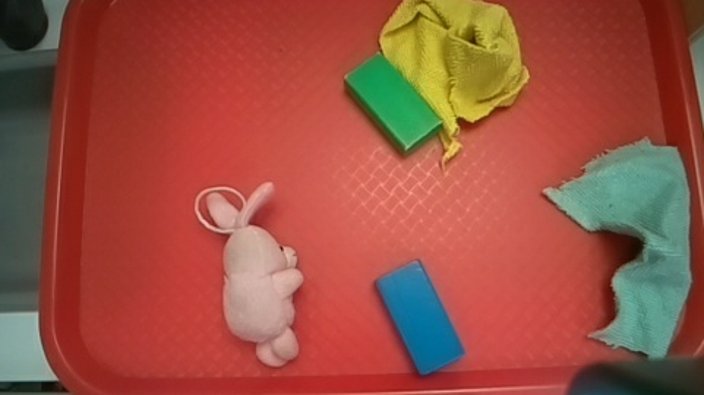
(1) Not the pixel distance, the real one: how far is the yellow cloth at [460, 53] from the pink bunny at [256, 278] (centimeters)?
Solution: They're about 16.6 centimeters apart.
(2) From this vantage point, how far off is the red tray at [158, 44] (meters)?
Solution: Estimated at 0.304 meters.
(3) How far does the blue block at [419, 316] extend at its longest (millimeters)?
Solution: Around 62 millimeters, longest side.
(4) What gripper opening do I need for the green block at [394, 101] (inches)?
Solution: Probably around 1.2 inches.
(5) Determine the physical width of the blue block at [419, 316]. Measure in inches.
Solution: Something like 1.2 inches.
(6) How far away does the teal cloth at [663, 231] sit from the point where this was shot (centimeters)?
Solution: Roughly 27.8 centimeters.
